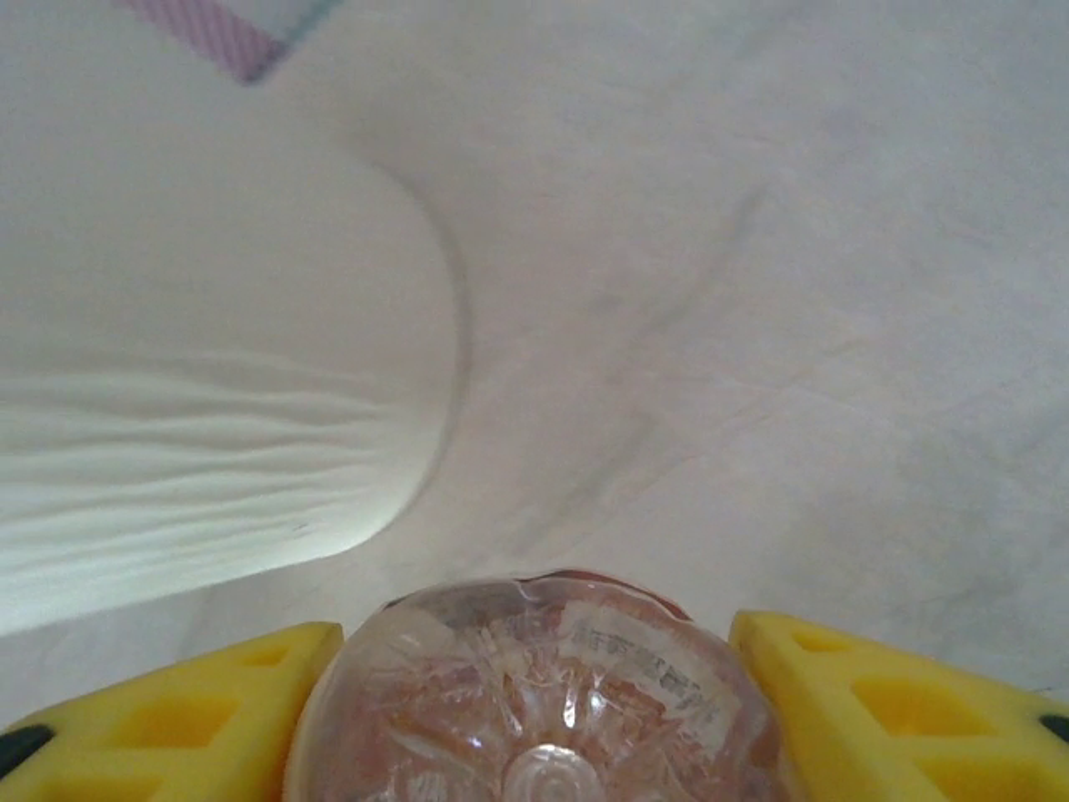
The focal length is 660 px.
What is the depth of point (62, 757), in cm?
5.8
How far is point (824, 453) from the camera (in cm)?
23.0
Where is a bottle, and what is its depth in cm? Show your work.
Pixel: (565, 685)
Edges: (318, 686), (754, 686)
Apparent size = 754 - 318 = 436 px
True size: about 4.6 cm
Depth = focal length * true size / apparent size = 660 * 4.6 / 436 = 7.0 cm
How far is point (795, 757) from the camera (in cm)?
7.1
